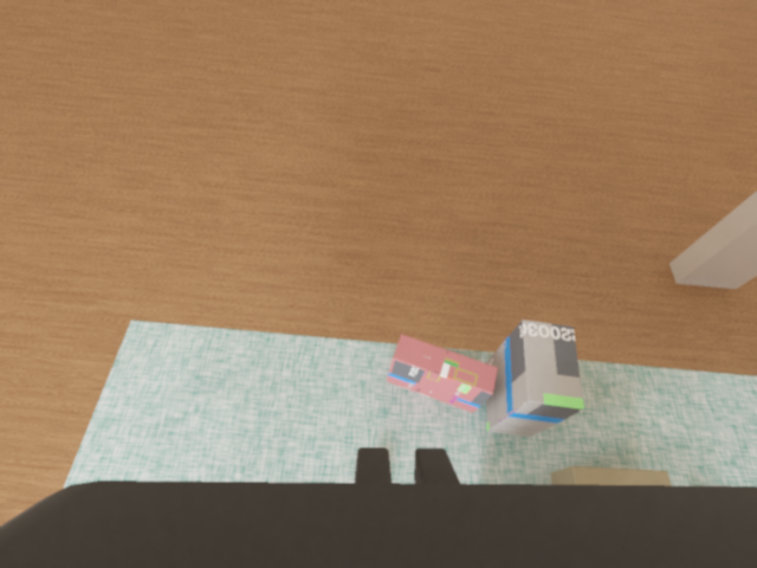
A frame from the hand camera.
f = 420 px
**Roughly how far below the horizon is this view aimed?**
59°

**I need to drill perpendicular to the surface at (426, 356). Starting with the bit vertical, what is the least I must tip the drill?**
0°

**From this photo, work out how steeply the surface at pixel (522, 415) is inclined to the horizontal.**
90°

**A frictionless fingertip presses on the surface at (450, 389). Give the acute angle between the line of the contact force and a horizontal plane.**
0°

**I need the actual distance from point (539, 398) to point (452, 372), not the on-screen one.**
7.9 centimeters

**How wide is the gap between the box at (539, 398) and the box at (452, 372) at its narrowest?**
0.8 centimeters

